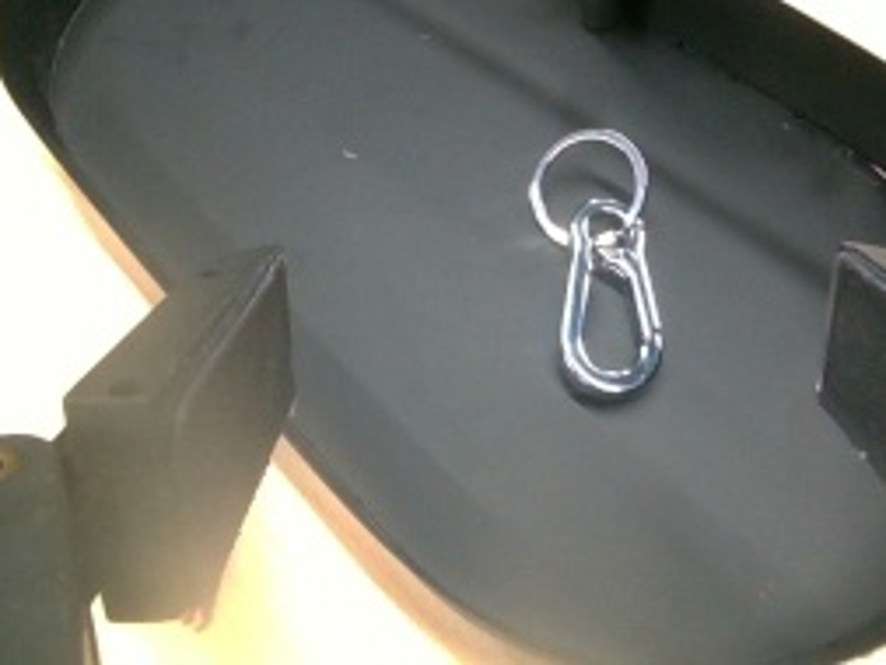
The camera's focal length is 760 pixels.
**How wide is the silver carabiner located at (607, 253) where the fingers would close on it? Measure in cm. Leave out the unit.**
2.0

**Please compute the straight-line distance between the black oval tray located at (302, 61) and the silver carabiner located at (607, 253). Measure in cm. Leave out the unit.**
11.3

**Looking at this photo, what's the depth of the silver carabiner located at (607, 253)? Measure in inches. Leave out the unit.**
7.3

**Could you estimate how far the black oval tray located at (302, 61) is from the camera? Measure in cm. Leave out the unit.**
23.2

